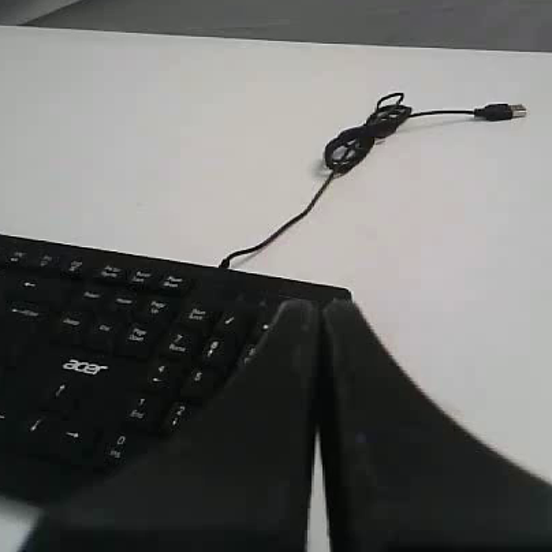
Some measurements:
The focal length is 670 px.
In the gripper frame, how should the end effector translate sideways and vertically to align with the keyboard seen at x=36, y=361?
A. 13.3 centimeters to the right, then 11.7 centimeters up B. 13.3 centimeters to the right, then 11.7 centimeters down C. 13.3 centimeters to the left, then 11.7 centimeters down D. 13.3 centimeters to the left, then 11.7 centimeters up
C. 13.3 centimeters to the left, then 11.7 centimeters down

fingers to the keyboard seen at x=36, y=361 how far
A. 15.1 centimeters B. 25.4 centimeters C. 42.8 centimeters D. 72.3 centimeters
B. 25.4 centimeters

